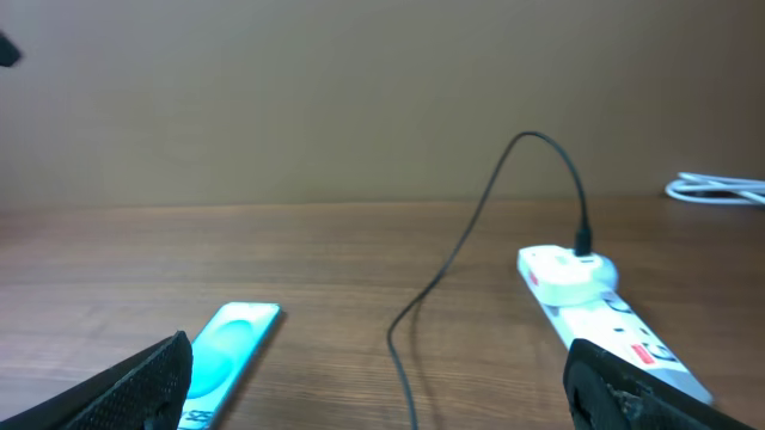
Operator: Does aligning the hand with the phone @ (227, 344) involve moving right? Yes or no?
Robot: no
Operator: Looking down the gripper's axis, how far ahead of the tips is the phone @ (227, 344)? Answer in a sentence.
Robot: The along-axis distance from the fingertips to the phone @ (227, 344) works out to 8.0 in.
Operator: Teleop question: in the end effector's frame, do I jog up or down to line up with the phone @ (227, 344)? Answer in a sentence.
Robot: For pointing at the phone @ (227, 344), the required vertical shift in the gripper's frame is down.
